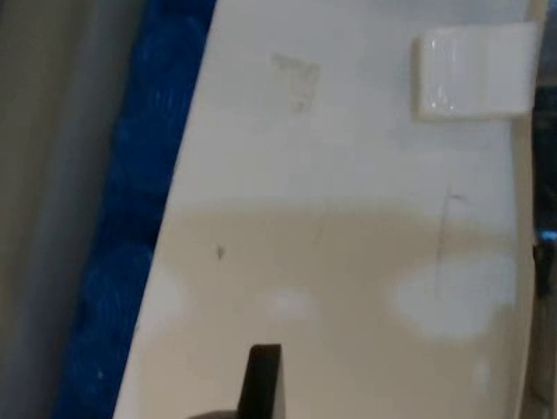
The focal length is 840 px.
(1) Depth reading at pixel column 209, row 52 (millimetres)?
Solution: approx. 326 millimetres
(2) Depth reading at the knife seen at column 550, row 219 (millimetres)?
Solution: approx. 291 millimetres
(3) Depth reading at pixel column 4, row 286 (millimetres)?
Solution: approx. 497 millimetres
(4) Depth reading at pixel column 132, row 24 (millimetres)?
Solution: approx. 589 millimetres
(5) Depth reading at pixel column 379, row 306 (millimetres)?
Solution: approx. 312 millimetres
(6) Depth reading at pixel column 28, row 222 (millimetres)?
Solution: approx. 505 millimetres
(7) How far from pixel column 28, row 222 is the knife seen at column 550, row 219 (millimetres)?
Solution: approx. 322 millimetres
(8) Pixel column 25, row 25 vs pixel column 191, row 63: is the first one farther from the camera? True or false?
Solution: false
